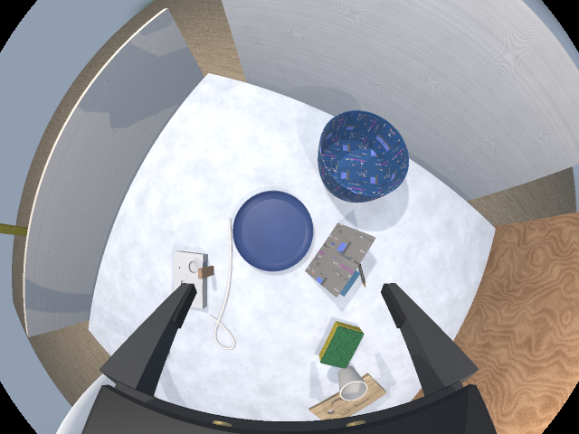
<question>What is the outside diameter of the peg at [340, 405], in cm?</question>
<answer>4.3 centimeters.</answer>
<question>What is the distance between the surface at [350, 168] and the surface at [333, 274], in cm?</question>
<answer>25.1 centimeters.</answer>
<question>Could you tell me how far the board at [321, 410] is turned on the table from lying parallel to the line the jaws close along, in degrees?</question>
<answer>39°.</answer>
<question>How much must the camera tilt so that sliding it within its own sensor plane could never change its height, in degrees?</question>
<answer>7°.</answer>
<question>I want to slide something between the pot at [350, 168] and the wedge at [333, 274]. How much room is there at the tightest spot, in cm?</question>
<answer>5.2 centimeters.</answer>
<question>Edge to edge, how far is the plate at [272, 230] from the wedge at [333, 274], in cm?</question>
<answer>2.6 centimeters.</answer>
